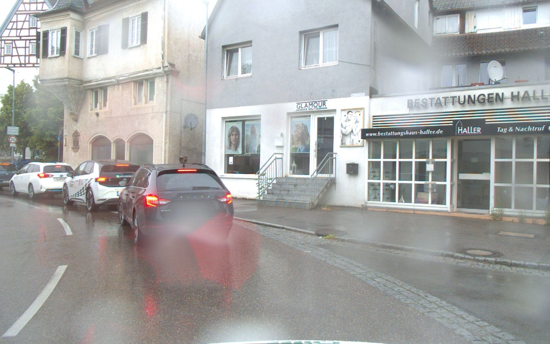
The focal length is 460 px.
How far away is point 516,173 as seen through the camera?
44.2 feet

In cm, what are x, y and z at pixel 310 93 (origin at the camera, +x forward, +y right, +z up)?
(1712, 114, 269)

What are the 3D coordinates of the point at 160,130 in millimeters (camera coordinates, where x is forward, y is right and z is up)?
(22088, -5688, 1739)

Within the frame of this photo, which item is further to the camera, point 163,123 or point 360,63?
point 163,123

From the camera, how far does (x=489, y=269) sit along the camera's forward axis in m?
7.28

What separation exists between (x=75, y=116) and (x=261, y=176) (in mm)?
14092

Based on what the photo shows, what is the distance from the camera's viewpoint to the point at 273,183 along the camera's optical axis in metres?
17.0

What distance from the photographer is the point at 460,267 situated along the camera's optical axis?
7370 mm

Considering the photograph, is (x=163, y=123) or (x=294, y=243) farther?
(x=163, y=123)

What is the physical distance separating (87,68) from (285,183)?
1514 cm

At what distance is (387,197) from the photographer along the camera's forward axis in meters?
15.5

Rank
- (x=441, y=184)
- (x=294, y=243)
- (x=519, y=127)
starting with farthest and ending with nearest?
1. (x=441, y=184)
2. (x=519, y=127)
3. (x=294, y=243)

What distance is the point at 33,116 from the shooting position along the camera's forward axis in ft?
118

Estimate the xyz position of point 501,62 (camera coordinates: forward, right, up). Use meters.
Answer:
(22.99, 11.05, 5.03)

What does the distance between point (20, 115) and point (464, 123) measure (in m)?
41.5

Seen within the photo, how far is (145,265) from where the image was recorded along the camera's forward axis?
25.4 feet

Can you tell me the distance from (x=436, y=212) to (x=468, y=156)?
559cm

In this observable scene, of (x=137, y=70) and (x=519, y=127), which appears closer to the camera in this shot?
(x=519, y=127)

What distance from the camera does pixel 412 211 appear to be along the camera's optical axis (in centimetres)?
1445

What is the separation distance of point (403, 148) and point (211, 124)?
8468 millimetres

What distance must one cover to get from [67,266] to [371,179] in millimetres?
10563

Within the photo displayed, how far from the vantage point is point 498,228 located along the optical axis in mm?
11228

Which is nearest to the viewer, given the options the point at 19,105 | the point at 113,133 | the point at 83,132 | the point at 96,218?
the point at 96,218
